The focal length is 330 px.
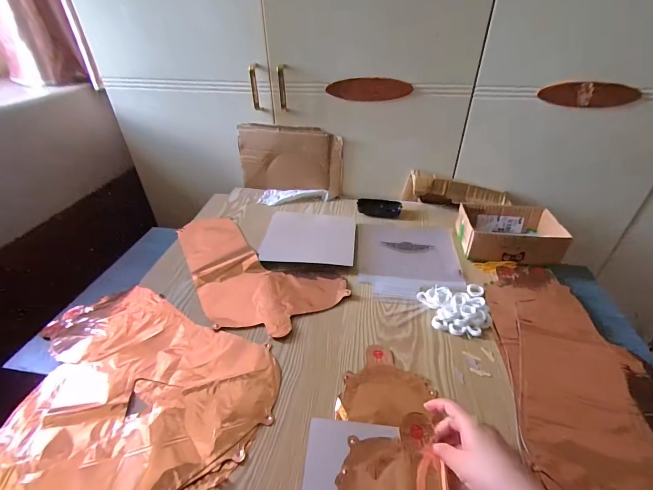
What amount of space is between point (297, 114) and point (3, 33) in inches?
39.07

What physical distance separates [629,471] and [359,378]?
0.323 m

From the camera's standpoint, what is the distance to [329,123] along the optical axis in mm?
821

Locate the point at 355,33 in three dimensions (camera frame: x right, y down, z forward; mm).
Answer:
(63, -455, 699)

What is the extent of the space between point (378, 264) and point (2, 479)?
606 millimetres

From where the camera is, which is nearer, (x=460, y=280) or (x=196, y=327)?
(x=196, y=327)

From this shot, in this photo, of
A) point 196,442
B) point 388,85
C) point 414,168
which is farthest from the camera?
point 414,168

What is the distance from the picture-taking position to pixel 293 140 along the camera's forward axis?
0.845m

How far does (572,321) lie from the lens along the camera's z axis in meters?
0.549

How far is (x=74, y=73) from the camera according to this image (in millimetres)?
1086

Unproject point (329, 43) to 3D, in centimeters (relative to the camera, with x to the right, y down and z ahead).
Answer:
(0.7, -44.1, 71.2)

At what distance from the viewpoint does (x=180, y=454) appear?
1.276 ft

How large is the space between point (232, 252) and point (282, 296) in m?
0.186

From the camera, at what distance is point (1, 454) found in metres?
0.388

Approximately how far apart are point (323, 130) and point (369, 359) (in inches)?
23.08

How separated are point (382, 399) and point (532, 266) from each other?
42.4cm

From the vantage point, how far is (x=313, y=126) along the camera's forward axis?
0.830 m

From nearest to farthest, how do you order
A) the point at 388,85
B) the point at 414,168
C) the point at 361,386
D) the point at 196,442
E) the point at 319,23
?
the point at 196,442, the point at 361,386, the point at 319,23, the point at 388,85, the point at 414,168

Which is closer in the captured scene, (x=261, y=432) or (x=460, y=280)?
(x=261, y=432)

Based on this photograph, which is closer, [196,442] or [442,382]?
[196,442]

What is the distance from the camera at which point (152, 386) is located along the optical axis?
0.464m

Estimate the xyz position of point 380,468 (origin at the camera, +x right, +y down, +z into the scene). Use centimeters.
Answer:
(6.2, 25.4, 37.0)

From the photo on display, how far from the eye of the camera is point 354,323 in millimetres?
550
